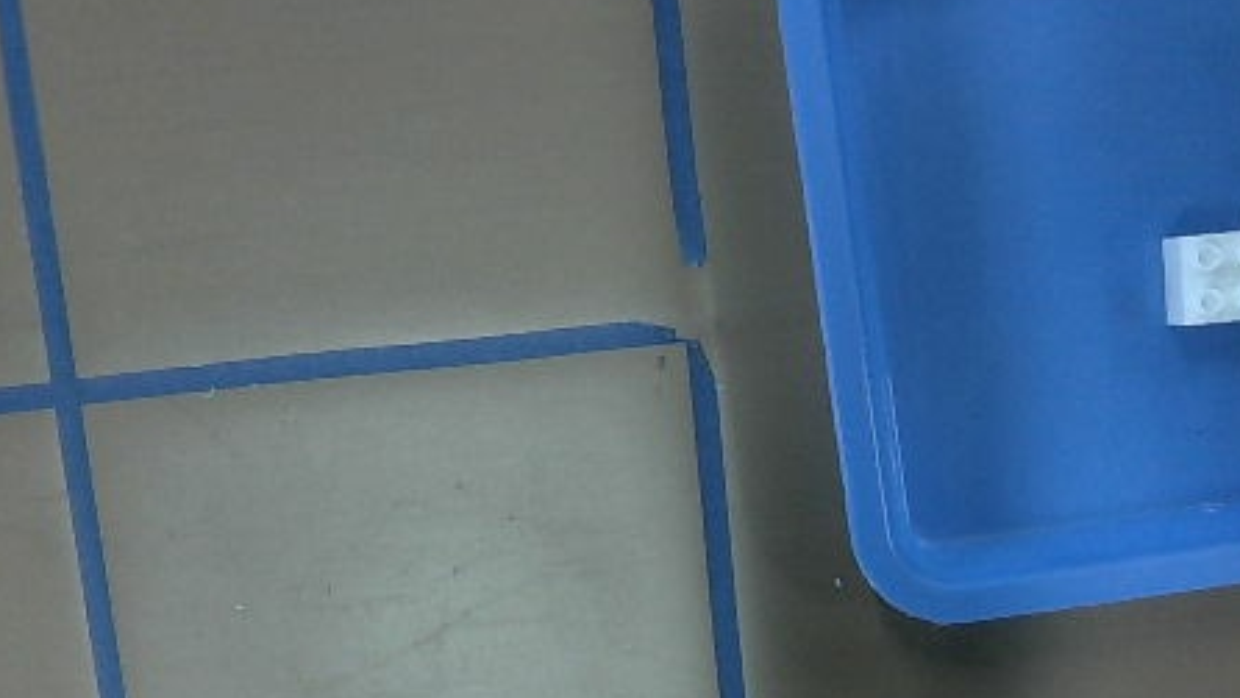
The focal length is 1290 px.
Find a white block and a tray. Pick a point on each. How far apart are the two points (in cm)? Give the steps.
White block: pixel (1219, 271), depth ~ 46.2 cm
Tray: pixel (1082, 48), depth ~ 47.2 cm
Difference in the image plane ~ 9.5 cm
Depth difference = 47.2 - 46.2 = 1.0 cm
Straight-line distance = sqrt(difference in the image plane**2 + depth difference**2) = sqrt(9.5**2 + 1.0**2) = 9.6 cm
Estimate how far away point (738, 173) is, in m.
0.478
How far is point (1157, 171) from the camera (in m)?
0.477
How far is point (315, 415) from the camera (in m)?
0.488
